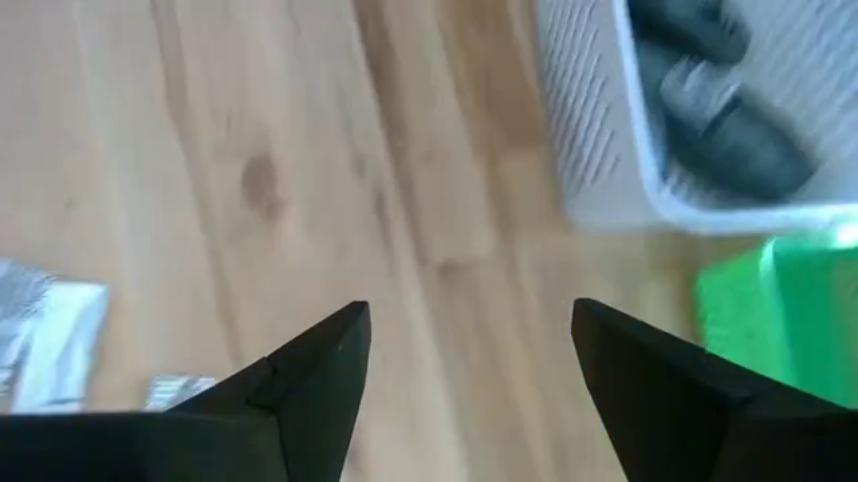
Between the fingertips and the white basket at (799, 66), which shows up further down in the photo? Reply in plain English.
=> In the photo, the fingertips appear further down.
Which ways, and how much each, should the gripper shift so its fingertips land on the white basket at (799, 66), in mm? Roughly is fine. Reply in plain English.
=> Looks like 186 mm right, 62 mm up and 157 mm forward.
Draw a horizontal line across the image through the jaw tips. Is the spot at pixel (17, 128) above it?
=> Yes.
